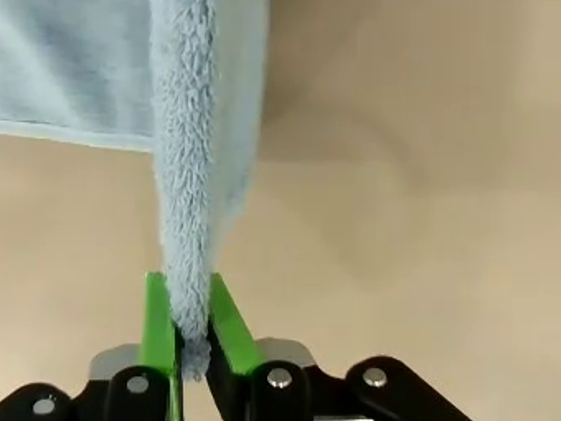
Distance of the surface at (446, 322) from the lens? 26.0 cm
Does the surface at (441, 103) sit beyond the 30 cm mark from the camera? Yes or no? No
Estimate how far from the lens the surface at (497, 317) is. 25.6 cm
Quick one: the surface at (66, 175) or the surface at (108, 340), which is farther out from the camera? The surface at (108, 340)
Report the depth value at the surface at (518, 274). 24.4 cm
